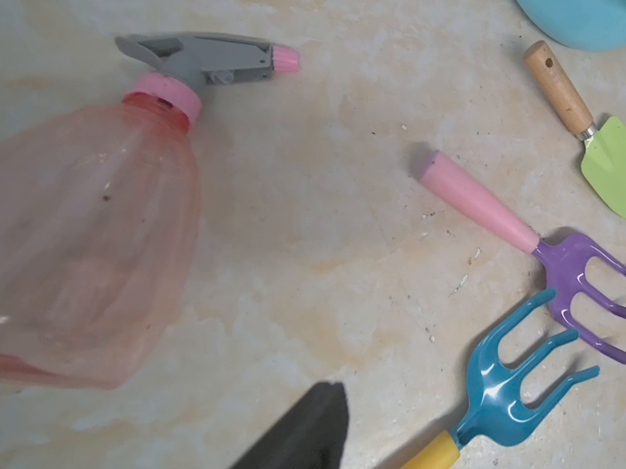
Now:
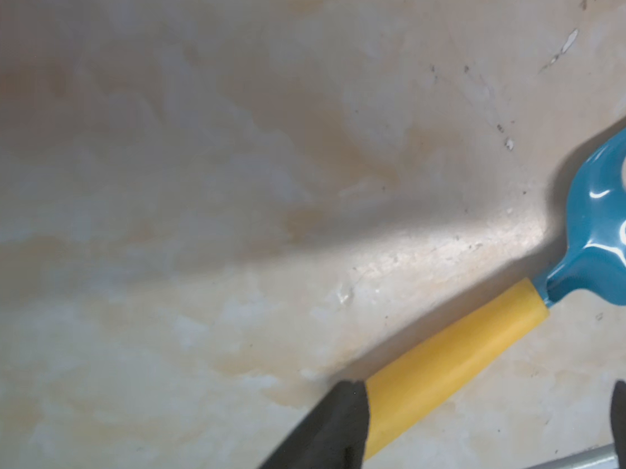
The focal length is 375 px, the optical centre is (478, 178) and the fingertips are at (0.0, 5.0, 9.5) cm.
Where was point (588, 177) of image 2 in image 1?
[478, 357]
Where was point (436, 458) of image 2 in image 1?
out of view
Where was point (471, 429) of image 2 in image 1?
out of view
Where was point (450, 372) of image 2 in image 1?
out of view
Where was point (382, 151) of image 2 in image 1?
[357, 348]
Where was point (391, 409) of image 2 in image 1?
out of view
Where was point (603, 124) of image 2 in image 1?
[485, 324]
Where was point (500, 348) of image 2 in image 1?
out of view
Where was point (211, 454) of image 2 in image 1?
out of view
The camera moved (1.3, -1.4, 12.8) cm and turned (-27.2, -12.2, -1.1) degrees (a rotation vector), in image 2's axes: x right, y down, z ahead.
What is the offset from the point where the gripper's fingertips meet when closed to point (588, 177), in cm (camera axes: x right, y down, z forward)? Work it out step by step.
Match in image 1: (478, 357)
Lens distortion: small
With the camera's turn undone = (478, 357) rotated by (27.2, 12.2, 1.1) degrees = (555, 169)
Parallax in x = 555 − 588 = -33 px
Pixels from centre = 555 − 478 = 77 px
Depth = (focal length × move right − pixels from centre × move ahead) ÷ parallax = (375 × 1.3 − 77 × 12.8) ÷ (-33) = (487.5 − 985.6) ÷ (-33) = -498.1 ÷ (-33) = 15.1 cm
Right of the camera = (x − centre x) × depth ÷ focal length = (588 − 478) × 15.1 ÷ 375 = 4.4 cm
Down from the camera = (y − centre y) × depth ÷ focal length = (177 − 178) × 15.1 ÷ 375 = 0.0 cm
From the fingertips = (right, down, depth) − fingertips = (4.4, 0.0, 15.1) − (0.0, 5.0, 9.5) = (4.4, -5.0, 5.6) cm
Between the fingers? no
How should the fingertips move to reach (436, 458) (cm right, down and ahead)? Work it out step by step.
Match in image 1: out of view, so can't triangulate
Estimated depth ≈ 17.5 cm
Right of the camera ≈ -2.0 cm
Down from the camera ≈ 12.2 cm
From the fingertips = (right, down, depth) − fingertips = (-2.0, 12.2, 17.5) − (0.0, 5.0, 9.5) = (-2.0, 7.2, 8.0) cm
Between the fingers? no
